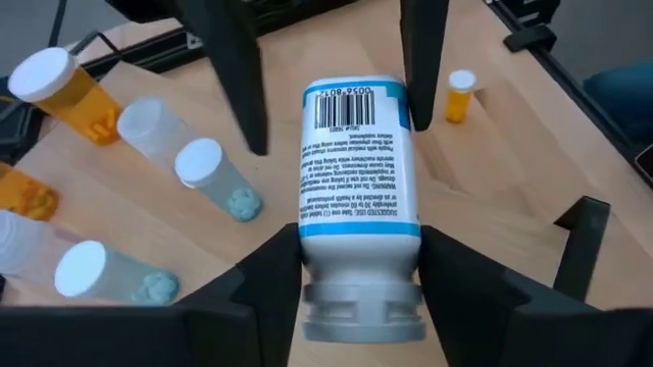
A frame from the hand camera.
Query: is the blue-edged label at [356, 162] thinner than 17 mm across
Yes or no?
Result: no
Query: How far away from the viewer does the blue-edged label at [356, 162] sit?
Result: ~0.100 m
